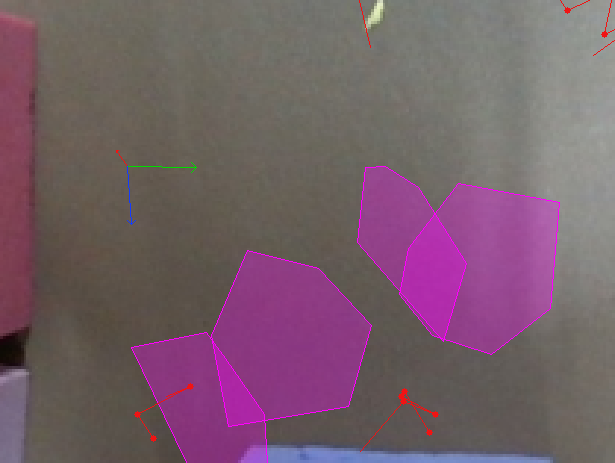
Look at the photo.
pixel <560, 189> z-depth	158 millimetres
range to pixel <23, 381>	184 millimetres
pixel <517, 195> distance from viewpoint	160 millimetres
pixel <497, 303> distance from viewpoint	163 millimetres
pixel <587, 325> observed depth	159 millimetres
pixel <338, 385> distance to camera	172 millimetres
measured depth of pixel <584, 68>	156 millimetres
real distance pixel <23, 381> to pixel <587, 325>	114 millimetres
